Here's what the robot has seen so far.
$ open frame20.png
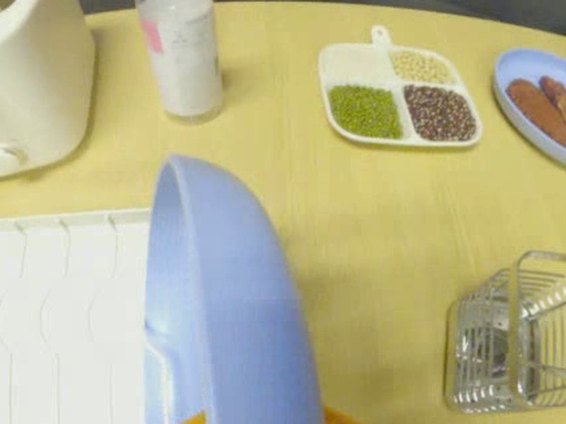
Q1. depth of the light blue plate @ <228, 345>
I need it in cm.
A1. 8.1 cm

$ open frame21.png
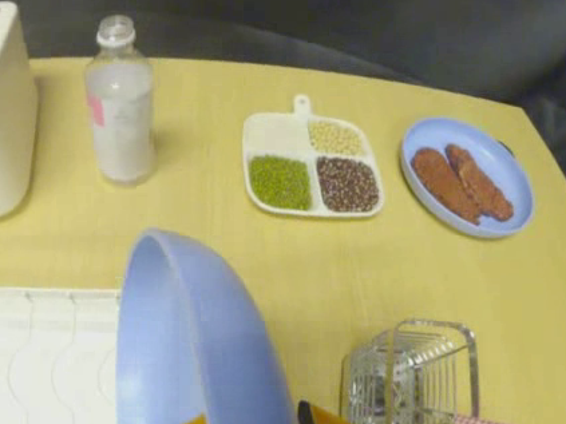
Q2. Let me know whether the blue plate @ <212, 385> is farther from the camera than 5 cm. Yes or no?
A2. Yes

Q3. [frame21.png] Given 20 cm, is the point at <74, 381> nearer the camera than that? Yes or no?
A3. No

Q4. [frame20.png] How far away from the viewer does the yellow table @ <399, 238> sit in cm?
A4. 34.0 cm

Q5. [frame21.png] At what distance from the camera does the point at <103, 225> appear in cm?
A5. 40.4 cm

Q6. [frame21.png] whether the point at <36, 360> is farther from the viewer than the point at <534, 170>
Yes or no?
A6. No

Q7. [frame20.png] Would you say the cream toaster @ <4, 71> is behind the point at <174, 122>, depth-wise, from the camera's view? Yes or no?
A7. No

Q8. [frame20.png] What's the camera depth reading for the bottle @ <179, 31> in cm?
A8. 30.5 cm

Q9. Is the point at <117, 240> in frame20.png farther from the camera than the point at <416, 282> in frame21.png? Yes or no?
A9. No

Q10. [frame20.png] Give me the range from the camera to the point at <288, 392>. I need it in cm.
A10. 8.1 cm

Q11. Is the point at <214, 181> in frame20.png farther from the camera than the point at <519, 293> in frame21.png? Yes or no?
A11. No

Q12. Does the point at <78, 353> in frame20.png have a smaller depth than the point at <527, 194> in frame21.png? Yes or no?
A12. Yes

